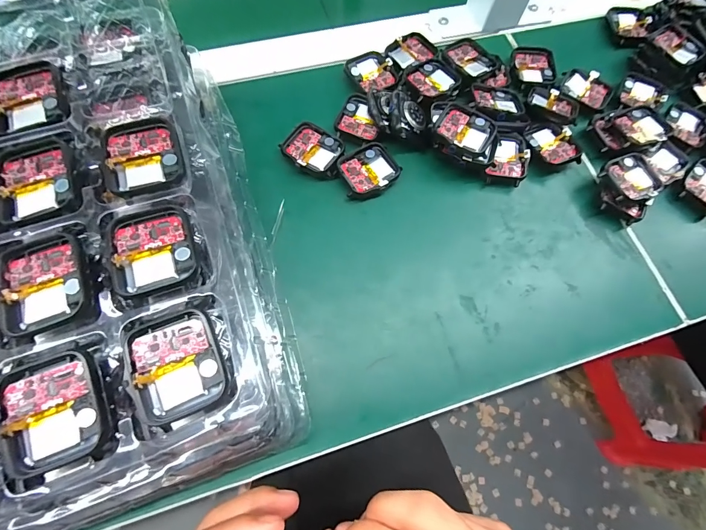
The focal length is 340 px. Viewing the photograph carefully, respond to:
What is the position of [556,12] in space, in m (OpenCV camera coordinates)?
(0.208, -0.257, 0.346)

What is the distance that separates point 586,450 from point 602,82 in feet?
3.170

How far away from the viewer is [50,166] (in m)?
0.178

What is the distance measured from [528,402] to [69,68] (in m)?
1.082

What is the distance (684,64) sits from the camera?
0.297m

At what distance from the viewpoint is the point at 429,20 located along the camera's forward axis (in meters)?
0.332

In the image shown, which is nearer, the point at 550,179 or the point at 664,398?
the point at 550,179

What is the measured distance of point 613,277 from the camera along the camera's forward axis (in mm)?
254

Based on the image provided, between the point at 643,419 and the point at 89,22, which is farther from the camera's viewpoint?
the point at 643,419

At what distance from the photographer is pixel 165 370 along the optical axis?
0.489 feet

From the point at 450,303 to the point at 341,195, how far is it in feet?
0.379

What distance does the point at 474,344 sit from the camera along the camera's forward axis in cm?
23.2

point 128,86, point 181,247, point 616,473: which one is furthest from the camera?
point 616,473

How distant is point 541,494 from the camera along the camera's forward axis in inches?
33.43

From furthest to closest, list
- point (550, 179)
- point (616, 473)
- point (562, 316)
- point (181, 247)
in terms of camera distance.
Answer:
point (616, 473)
point (550, 179)
point (562, 316)
point (181, 247)

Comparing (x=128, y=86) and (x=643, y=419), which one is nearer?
(x=128, y=86)

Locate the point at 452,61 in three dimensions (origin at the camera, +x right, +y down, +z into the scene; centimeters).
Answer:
(8.5, -17.5, 29.2)

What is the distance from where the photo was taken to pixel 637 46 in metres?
0.324

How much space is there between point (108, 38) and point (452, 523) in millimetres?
344

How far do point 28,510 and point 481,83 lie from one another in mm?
386

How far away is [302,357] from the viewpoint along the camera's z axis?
223 mm

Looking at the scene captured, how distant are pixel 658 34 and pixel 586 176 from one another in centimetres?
16.1

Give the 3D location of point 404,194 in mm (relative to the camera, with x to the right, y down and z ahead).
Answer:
(41, -55, 268)
